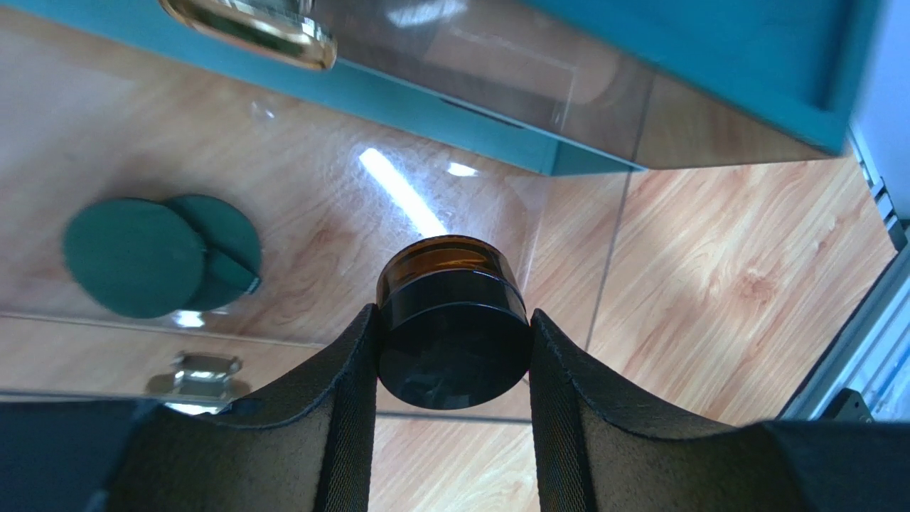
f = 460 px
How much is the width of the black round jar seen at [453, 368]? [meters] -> 0.039 metres
